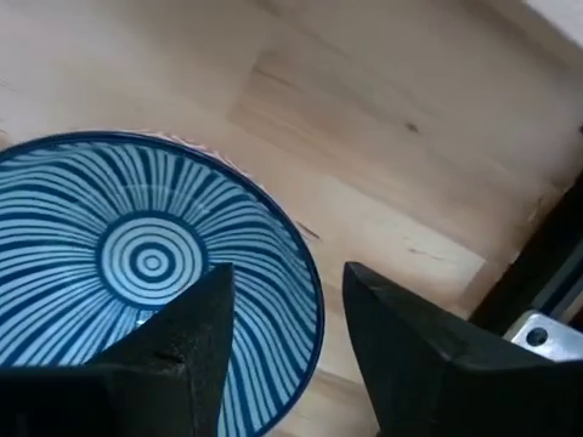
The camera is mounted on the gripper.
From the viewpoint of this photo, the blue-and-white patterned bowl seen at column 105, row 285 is 6.0 inches away.
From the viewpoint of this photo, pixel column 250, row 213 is 5.4 inches away.
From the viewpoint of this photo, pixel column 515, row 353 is 2.6 inches away.
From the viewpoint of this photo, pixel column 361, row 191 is 6.9 inches away.
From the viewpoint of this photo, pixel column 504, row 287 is 7.9 inches away.
